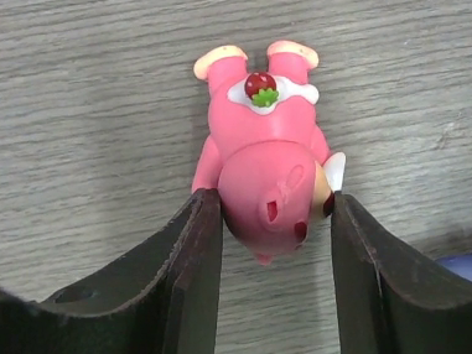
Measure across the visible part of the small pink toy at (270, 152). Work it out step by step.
True span ≈ 4.6 cm
Edges: (202, 152), (342, 153)
Apparent span = √((342 - 202)² + (153 - 152)²) = 140 px
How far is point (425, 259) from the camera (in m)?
0.094
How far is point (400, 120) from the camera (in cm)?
16.6
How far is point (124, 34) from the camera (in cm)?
16.2
